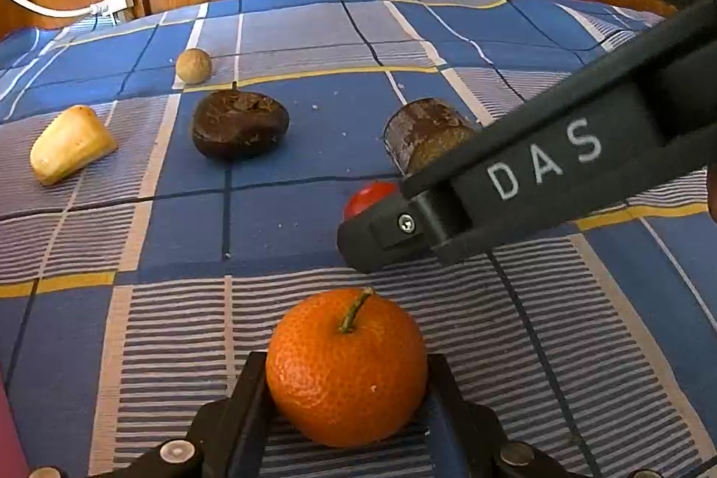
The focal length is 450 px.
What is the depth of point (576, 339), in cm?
13.1
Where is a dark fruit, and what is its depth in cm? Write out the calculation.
Pixel: (235, 125)
Endpoints: (191, 124), (288, 124)
Apparent size = 288 - 191 = 97 px
True size ≈ 4.5 cm
Depth = focal length * true size / apparent size = 450 * 4.5 / 97 = 20.9 cm
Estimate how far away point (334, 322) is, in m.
0.098
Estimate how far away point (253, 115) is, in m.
0.195
